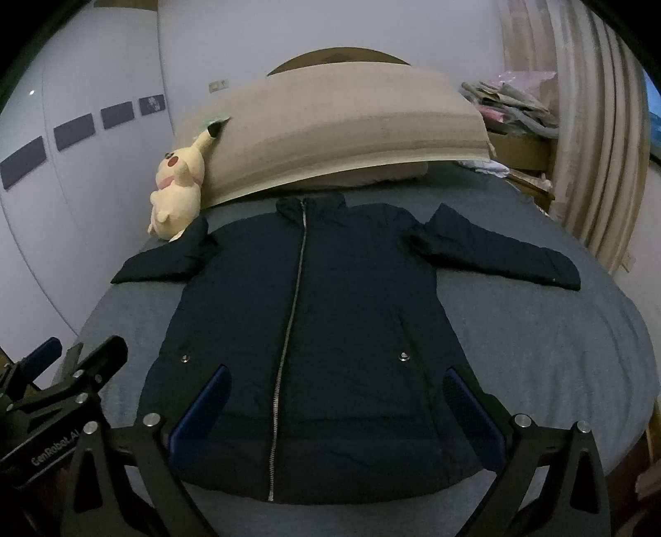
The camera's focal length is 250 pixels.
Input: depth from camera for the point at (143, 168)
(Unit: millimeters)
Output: roughly 1179 mm
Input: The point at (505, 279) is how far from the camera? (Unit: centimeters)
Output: roughly 41.6 cm
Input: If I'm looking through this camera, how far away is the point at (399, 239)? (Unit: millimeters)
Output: roughly 496 mm
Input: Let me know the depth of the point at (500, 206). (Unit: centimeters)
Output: roughly 65.2 cm
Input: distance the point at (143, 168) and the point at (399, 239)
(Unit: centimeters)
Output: roughly 166.1 cm
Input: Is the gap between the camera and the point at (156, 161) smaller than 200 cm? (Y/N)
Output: Y
